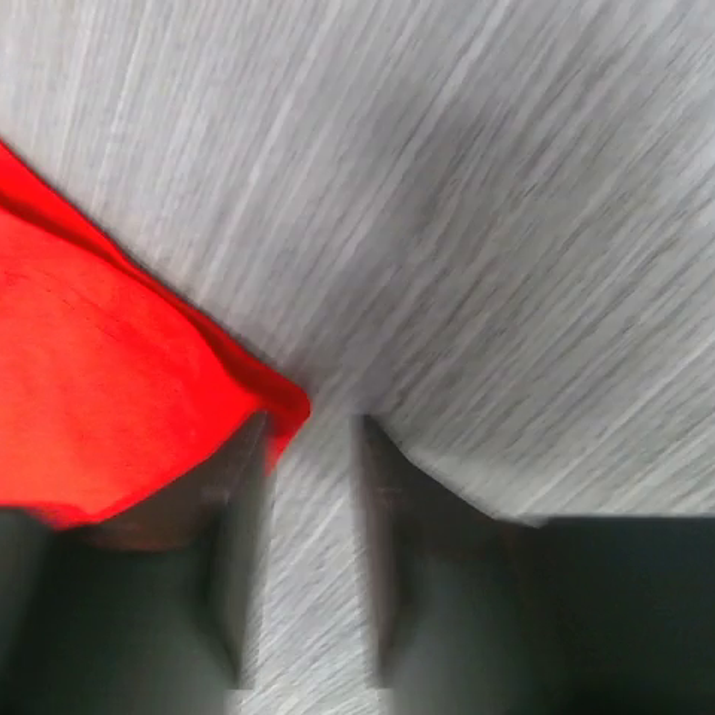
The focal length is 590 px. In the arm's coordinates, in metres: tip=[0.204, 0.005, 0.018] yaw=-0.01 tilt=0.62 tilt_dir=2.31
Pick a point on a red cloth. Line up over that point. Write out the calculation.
Red cloth: pixel (23, 371)
Going straight down, the gripper lands at: (322, 414)
Gap right in the image ≈ -0.113 m
Gap up in the image ≈ -0.010 m (as if seen from straight overhead; perspective puts the point's pixel above the landing spot)
Image right, in the arm's axes = (cos(yaw), sin(yaw)) = (cos(-0.01), sin(-0.01)) = (1.000, -0.010)
Image up, in the arm's axes = (-sin(yaw), cos(yaw)) = (0.010, 1.000)
Move = gap right * image right + gap up * image up = -0.113 * (1.000, -0.010) + (-0.010) * (0.010, 1.000) = (-0.113, -0.009) m
Goal = tip + move = (0.204, 0.005) + (-0.113, -0.009) = (0.091, -0.004) m
Distance to move = sqrt((-0.113)^2 + (-0.009)^2) = 0.113 m
Lined up to begin with (within 0.02 m)? 0.113 >= 0.02, so no
